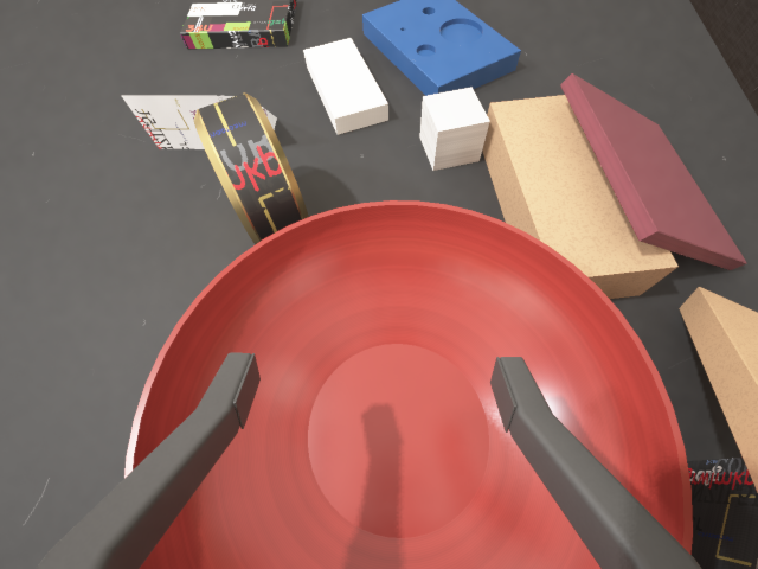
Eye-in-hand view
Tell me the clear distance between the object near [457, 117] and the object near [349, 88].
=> ~3.1 cm
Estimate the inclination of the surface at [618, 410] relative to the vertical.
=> ~33 degrees
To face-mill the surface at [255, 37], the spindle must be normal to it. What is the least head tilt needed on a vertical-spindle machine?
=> ~88 degrees
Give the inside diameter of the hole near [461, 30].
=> ~3.7 cm
